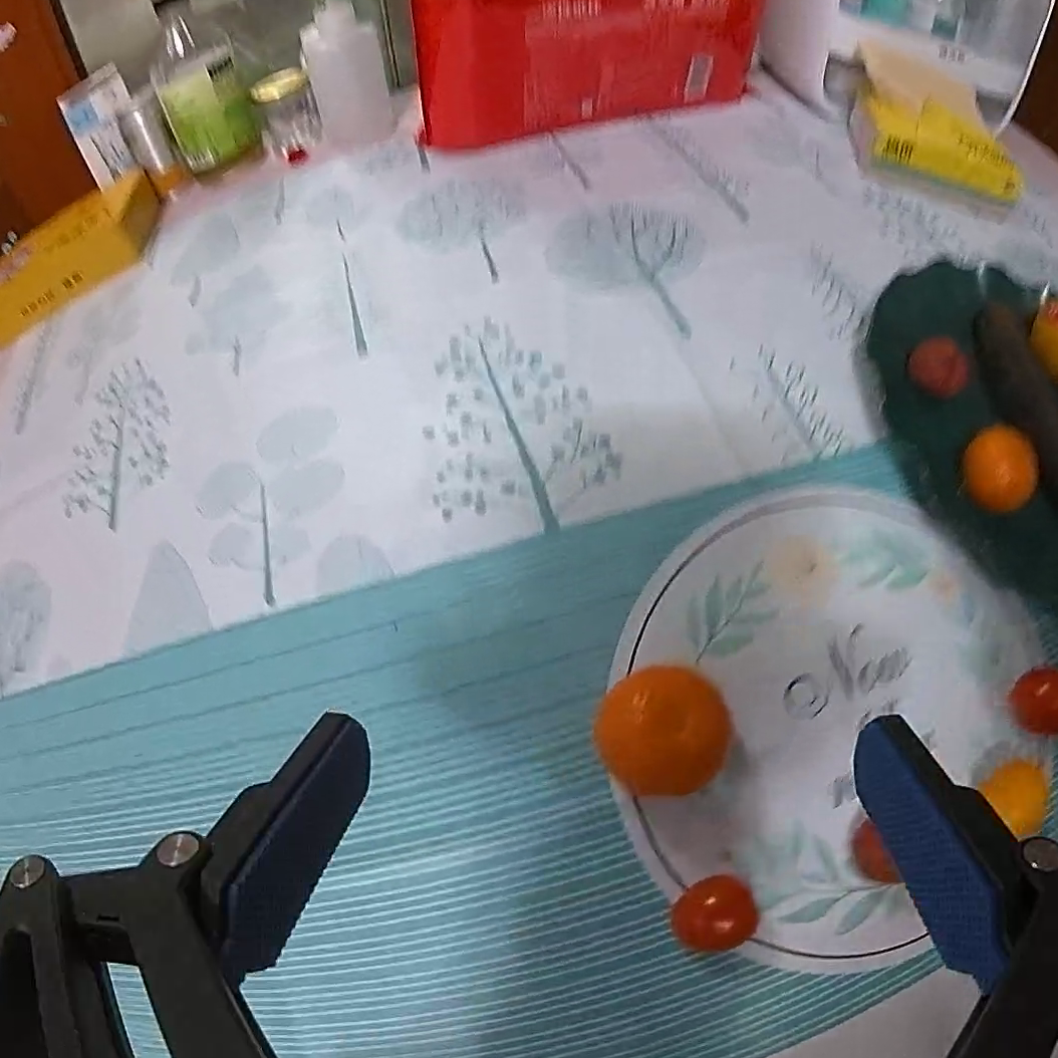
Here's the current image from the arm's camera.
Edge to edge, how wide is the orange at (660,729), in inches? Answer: Around 1.7 in, I'd say.
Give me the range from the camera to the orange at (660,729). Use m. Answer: About 0.185 m from the camera.
